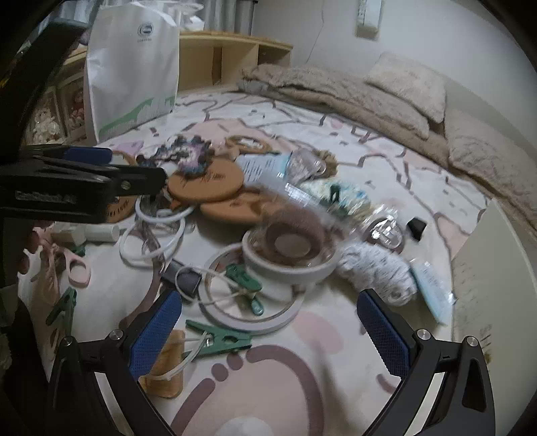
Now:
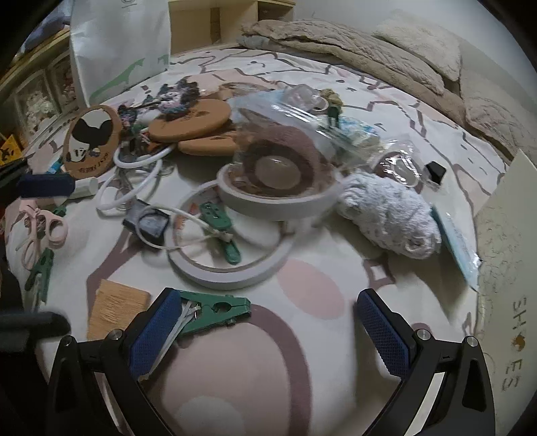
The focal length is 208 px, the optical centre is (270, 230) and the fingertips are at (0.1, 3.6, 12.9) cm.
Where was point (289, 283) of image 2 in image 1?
[301, 329]
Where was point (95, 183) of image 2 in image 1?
[117, 231]
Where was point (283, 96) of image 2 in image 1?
[288, 163]
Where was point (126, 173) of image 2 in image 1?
[148, 226]
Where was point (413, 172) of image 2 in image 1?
[397, 236]
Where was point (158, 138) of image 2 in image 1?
[180, 197]
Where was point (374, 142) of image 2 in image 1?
[366, 208]
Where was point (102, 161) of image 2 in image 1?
[122, 209]
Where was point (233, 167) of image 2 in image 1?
[253, 236]
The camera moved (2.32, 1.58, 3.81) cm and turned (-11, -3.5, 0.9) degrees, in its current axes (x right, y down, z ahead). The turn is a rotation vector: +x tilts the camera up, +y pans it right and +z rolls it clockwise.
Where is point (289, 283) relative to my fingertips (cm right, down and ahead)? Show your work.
In image 1: (301, 329)
Lens distortion: too large to triangulate
Depth by eye ≈ 12.0 cm
Right of the camera = (x - centre x) * depth / focal length = (289 - 270) * 12.0 / 208 = 1.1 cm
Down from the camera = (y - centre y) * depth / focal length = (283 - 230) * 12.0 / 208 = 3.1 cm
Offset = (right, down, depth) - fingertips = (1.1, 3.1, 12.0) - (0.1, 3.6, 12.9) = (1.0, -0.5, -0.9) cm
If I closed now, would that point be between the fingertips? yes
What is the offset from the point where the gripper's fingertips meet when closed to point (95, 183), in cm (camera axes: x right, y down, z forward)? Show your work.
In image 1: (117, 231)
Lens distortion: too large to triangulate
Depth by eye ≈ 15.8 cm
Right of the camera ≈ -18.7 cm
Down from the camera ≈ -5.0 cm
Offset = (right, down, depth) - fingertips = (-18.7, -5.0, 15.8) - (0.1, 3.6, 12.9) = (-18.8, -8.6, 2.9) cm
If I closed now, would that point be between the fingertips? no
